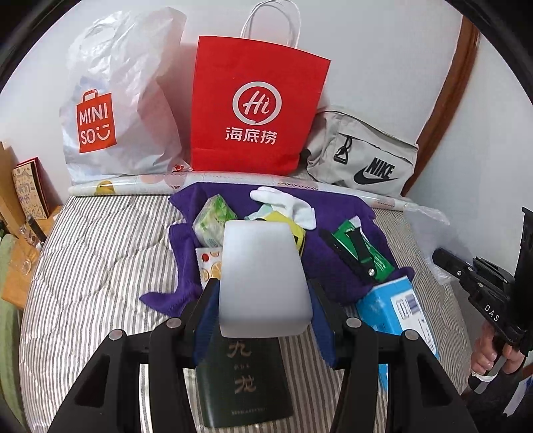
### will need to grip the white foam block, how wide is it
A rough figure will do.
5 cm

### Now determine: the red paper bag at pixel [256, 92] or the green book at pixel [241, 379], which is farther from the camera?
The red paper bag

